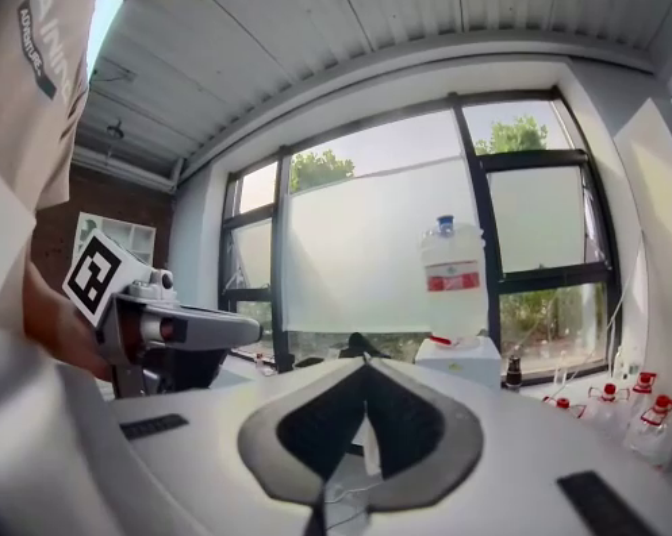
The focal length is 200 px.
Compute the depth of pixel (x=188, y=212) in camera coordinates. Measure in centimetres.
233.2 centimetres.
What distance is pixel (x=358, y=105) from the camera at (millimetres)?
1417 millimetres.
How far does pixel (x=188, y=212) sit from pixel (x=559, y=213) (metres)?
3.687 metres.
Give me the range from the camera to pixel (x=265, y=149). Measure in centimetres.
199.0 centimetres.
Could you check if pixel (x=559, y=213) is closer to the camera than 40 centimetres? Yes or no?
No.
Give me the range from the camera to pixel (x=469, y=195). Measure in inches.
45.6 inches.
